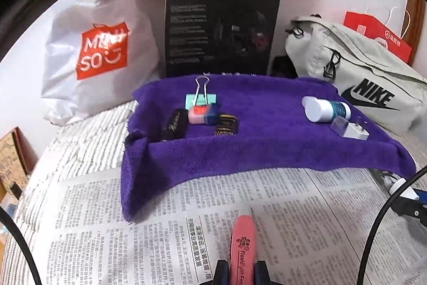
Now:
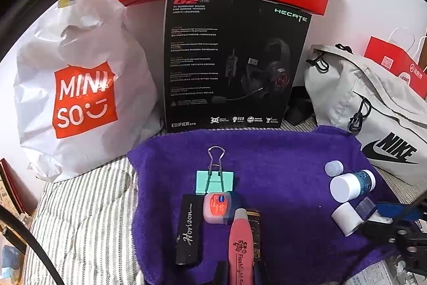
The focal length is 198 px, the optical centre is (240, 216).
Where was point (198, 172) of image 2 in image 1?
[187, 95]
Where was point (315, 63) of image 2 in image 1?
[292, 31]
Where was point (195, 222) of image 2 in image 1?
[181, 120]
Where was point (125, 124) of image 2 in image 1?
[132, 74]
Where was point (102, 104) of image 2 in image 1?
[117, 53]
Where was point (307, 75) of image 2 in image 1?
[286, 42]
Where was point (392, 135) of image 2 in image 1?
[366, 80]
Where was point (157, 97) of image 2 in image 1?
[159, 59]
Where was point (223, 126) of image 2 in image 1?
hidden
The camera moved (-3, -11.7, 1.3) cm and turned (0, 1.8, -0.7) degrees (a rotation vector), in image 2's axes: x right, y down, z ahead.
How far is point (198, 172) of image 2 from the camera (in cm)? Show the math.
In image 1: (187, 95)
Lens distortion: too large to triangulate
Depth ~ 21.4 cm
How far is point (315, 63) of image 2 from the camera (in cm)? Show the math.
In image 1: (292, 31)
Lens distortion: too large to triangulate
Depth ~ 27.4 cm
